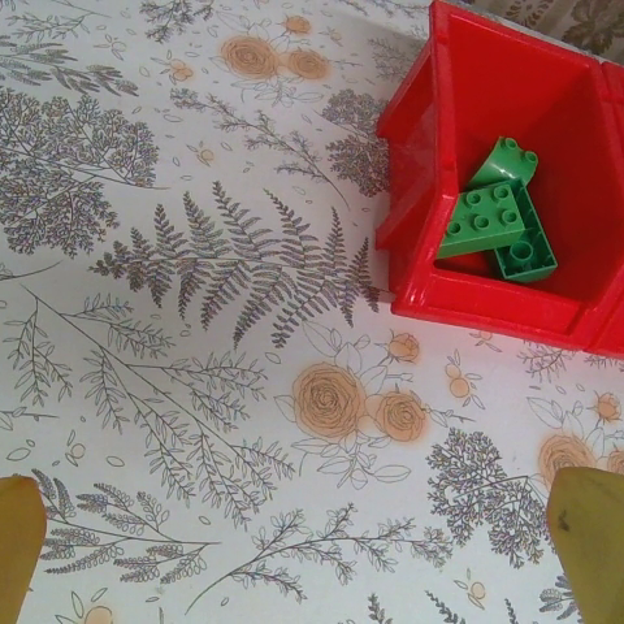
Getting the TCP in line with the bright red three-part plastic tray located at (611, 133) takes 0.187 m right and 0.039 m up.
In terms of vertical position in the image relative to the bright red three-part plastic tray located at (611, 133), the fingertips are further down.
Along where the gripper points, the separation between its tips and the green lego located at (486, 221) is 0.215 m.
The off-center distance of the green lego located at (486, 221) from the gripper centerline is 0.113 m right.
